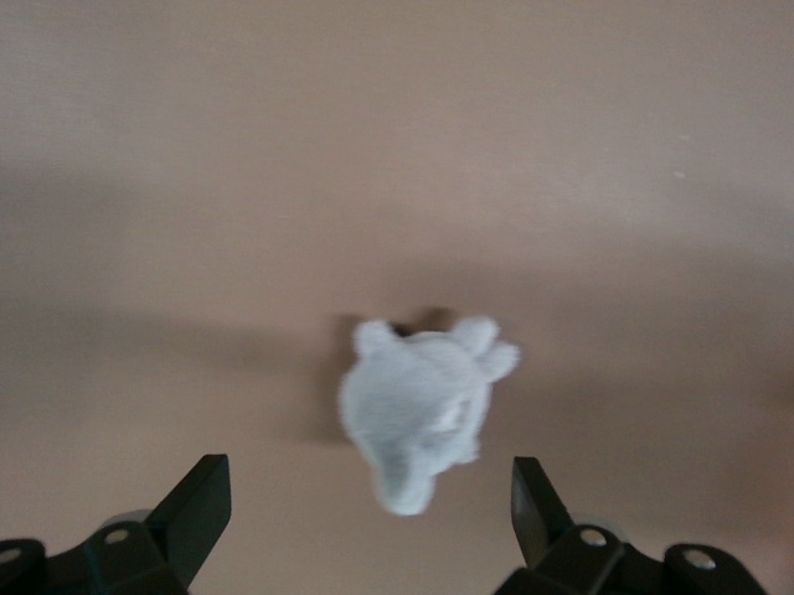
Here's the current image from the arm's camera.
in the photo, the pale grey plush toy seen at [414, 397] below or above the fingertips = above
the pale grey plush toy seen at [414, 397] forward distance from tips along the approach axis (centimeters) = 10
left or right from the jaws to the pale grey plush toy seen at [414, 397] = right
